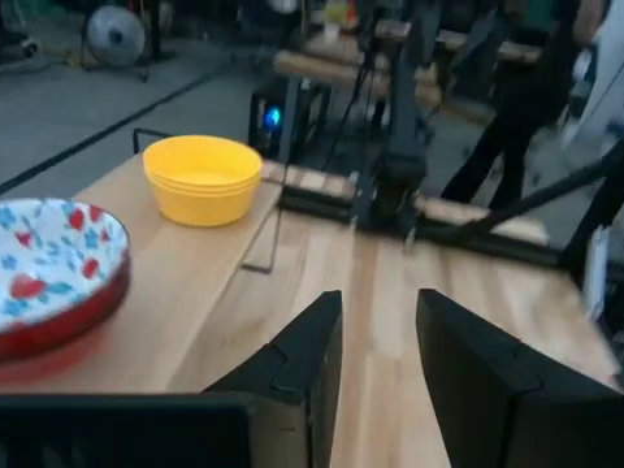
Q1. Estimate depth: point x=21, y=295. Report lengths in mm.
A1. Roughly 265 mm.

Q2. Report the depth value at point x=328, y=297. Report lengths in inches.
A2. Roughly 4.0 in.

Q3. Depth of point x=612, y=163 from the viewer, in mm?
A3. Roughly 641 mm.

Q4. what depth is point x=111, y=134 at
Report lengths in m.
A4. Roughly 2.956 m.

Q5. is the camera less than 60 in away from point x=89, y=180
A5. No.

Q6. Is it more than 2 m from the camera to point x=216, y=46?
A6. Yes.

